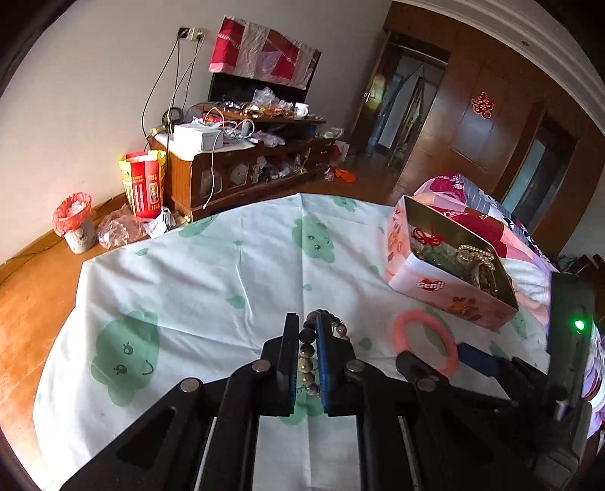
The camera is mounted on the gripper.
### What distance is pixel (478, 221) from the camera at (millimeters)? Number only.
692

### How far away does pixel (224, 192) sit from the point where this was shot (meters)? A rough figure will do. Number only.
1.16

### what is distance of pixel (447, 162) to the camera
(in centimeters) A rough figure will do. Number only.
235

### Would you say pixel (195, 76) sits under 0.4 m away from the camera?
no

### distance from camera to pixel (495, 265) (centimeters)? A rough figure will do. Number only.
29

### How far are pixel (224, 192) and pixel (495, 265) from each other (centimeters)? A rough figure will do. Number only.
120

